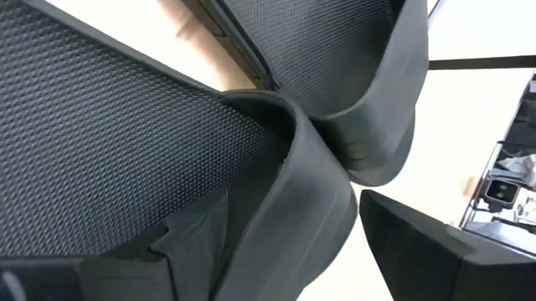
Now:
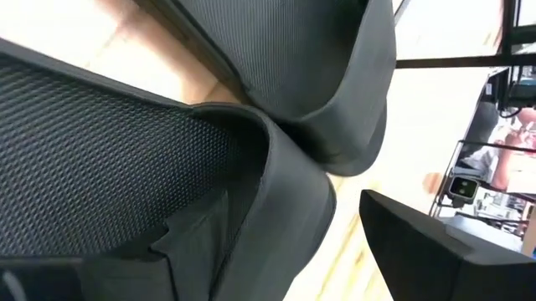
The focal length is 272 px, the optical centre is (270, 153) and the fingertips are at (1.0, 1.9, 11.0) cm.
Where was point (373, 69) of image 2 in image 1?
[405, 75]
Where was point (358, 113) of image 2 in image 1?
[386, 115]
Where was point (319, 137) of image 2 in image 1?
[346, 139]
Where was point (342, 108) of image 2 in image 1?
[372, 108]
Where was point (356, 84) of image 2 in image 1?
[387, 87]
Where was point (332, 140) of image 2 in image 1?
[358, 142]
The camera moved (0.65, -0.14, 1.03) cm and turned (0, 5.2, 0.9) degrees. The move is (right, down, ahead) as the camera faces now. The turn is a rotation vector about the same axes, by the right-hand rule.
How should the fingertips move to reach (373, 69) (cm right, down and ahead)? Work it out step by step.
Match in image 1: (405, 75)
Lens distortion: small
Corrected for the turn = (405, 75) rotated by (0, -5.2, -0.9) degrees = (374, 76)
Shift in y = 76 - 69 = 7 px, too small to triangulate
Estimated depth: about 16.1 cm
Right of the camera = (x - centre x) * depth / focal length = (373 - 270) * 16.1 / 272 = 6.1 cm
Down from the camera = (y - centre y) * depth / focal length = (69 - 153) * 16.1 / 272 = -5.0 cm
From the fingertips = (right, down, depth) - fingertips = (6.1, -5.0, 16.1) - (1.0, 1.9, 11.0) = (5.1, -6.9, 5.1) cm
Is that point where the fingertips would close? no
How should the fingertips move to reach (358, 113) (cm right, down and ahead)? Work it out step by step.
Match in image 1: (386, 115)
Lens distortion: small
Corrected for the turn = (386, 115) rotated by (0, -5.2, -0.9) degrees = (357, 115)
Shift in y = 115 - 113 = 2 px, too small to triangulate
Estimated depth: about 15.8 cm
Right of the camera = (x - centre x) * depth / focal length = (358 - 270) * 15.8 / 272 = 5.1 cm
Down from the camera = (y - centre y) * depth / focal length = (113 - 153) * 15.8 / 272 = -2.3 cm
From the fingertips = (right, down, depth) - fingertips = (5.1, -2.3, 15.8) - (1.0, 1.9, 11.0) = (4.1, -4.2, 4.8) cm
Is that point where the fingertips would close? no
